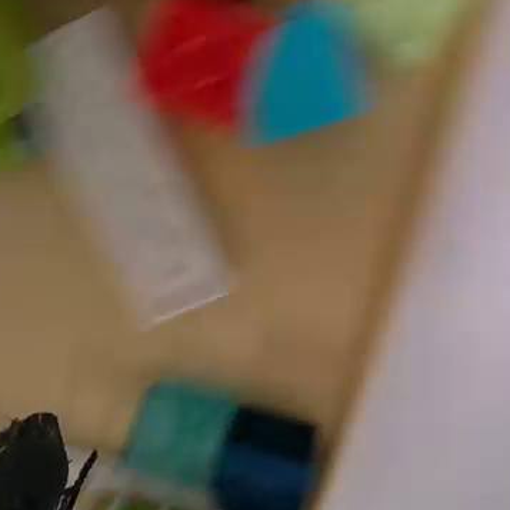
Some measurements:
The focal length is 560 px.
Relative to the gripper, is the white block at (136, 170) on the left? Yes.
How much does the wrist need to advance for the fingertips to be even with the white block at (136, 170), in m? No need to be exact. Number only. 0.10
